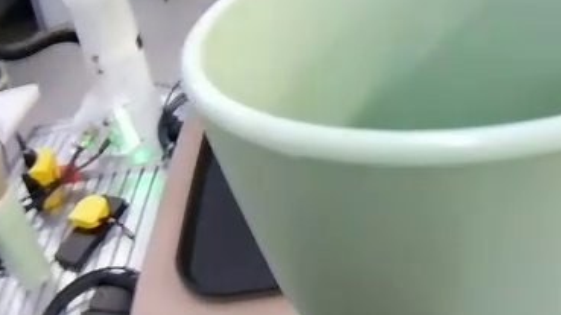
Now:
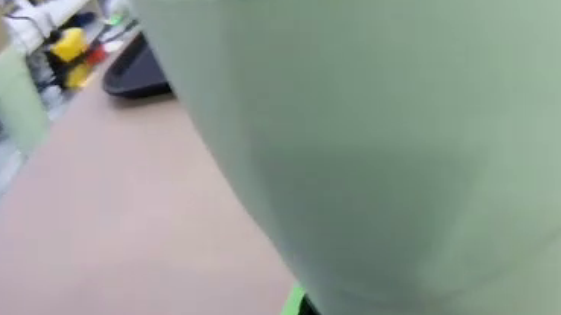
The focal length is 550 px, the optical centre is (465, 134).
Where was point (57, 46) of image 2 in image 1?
[32, 169]
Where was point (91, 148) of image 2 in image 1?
out of view
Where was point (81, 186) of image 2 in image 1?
out of view
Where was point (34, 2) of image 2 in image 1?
out of view
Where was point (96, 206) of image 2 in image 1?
out of view
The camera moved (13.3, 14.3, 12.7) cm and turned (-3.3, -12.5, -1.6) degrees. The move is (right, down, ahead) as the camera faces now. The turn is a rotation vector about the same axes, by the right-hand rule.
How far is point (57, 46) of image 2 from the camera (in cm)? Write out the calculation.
Same point in image 1: (32, 169)
Lens distortion: too large to triangulate
Estimated depth ≈ 73.0 cm
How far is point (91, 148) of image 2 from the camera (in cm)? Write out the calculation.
Same point in image 1: out of view, so can't triangulate
Estimated depth ≈ 33.1 cm
